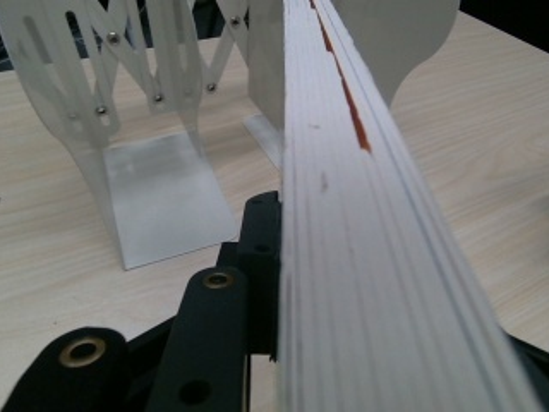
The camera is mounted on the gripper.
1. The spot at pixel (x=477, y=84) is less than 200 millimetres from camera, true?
no
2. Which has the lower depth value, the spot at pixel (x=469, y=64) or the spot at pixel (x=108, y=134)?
the spot at pixel (x=108, y=134)
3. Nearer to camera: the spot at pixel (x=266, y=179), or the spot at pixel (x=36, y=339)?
the spot at pixel (x=36, y=339)
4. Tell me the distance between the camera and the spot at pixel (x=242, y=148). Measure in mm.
347 millimetres
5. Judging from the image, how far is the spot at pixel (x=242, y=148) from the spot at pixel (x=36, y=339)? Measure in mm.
215 millimetres
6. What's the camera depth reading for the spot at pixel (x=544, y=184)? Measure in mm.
335 millimetres
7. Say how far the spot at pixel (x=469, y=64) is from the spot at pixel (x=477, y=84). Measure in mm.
54 millimetres
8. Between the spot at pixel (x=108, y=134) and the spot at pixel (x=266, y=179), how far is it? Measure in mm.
148 millimetres
